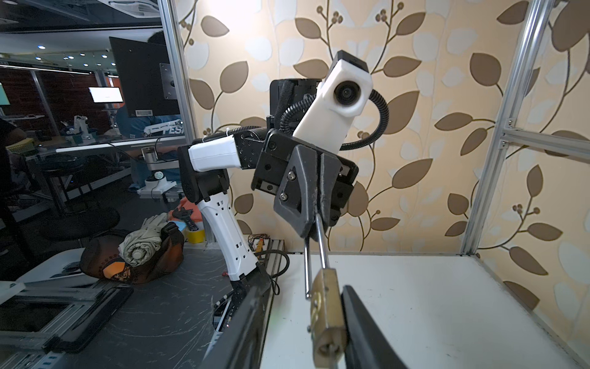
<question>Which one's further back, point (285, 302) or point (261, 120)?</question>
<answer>point (261, 120)</answer>
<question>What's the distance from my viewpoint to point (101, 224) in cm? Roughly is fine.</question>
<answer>approximately 121 centimetres</answer>
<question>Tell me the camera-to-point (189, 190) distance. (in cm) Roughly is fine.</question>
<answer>approximately 46 centimetres</answer>
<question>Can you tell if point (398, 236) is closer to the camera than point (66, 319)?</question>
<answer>no</answer>
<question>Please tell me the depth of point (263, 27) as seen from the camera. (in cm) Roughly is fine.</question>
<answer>approximately 62 centimetres</answer>
